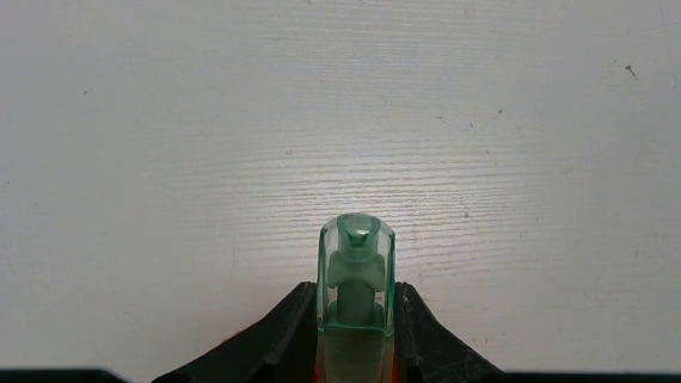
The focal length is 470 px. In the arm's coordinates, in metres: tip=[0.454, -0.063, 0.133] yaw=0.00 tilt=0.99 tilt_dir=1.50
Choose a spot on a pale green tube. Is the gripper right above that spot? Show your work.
Pale green tube: at (355, 263)
Going straight down, the gripper lands at: (356, 293)
Offset right in the image ≈ -0.002 m
Offset up in the image ≈ 0.009 m
Image right, in the arm's axes = (cos(yaw), sin(yaw)) = (cos(0.00), sin(0.00)) = (1.000, 0.000)
Image up, in the arm's axes = (-sin(yaw), cos(yaw)) = (0.000, 1.000)
Move = offset right * image right + offset up * image up = -0.002 * (1.000, 0.000) + 0.009 * (0.000, 1.000) = (-0.002, 0.009) m
New position = tip + move = (0.454, -0.063) + (-0.002, 0.009) = (0.452, -0.054) m
Distance to move = sqrt((-0.002)^2 + 0.009^2) = 0.009 m
Lined up (within 0.02 m)? 0.009 < 0.02, so yes
